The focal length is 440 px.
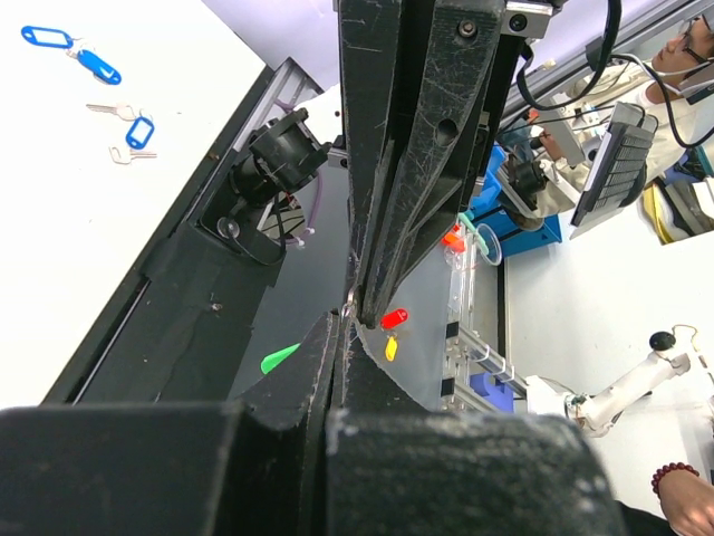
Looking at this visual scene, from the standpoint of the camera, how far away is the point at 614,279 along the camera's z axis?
2317 mm

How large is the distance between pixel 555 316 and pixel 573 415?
1.73 meters

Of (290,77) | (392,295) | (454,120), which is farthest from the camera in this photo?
(290,77)

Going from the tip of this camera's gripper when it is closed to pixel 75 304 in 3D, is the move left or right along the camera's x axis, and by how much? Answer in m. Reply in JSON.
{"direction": "left", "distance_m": 0.259}

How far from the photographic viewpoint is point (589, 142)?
0.76 m

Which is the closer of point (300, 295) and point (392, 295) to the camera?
point (392, 295)

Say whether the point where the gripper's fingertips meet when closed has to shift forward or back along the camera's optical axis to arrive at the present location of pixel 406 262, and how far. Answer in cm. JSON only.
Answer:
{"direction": "forward", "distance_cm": 4.5}

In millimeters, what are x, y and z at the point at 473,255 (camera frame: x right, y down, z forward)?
(272, -41, 1005)

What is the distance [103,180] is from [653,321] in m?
2.36

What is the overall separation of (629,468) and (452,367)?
1.55m

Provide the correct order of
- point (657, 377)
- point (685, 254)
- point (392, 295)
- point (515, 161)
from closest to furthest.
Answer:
1. point (392, 295)
2. point (657, 377)
3. point (515, 161)
4. point (685, 254)

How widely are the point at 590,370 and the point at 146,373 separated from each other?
7.381ft

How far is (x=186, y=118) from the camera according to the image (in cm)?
57.0

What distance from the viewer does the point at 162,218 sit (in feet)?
1.65

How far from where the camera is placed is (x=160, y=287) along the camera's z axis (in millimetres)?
475

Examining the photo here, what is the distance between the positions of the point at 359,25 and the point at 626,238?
268.6 cm

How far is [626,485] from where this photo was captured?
179.7 cm

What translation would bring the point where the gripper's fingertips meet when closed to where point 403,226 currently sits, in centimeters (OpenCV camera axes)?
(2.3, -3.5, 1.8)

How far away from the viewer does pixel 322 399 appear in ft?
0.26

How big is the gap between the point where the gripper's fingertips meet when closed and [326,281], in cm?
50.7

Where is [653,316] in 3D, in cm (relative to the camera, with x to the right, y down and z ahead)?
(143.6, 20.9, 208.7)

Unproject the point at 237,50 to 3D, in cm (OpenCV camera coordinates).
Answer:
(-18.3, -34.6, 67.8)

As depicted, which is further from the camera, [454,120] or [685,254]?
[685,254]

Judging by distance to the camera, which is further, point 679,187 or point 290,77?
point 679,187

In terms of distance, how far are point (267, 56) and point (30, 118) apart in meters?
0.43

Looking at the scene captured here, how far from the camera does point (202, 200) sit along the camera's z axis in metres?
0.55

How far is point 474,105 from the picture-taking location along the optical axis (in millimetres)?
168
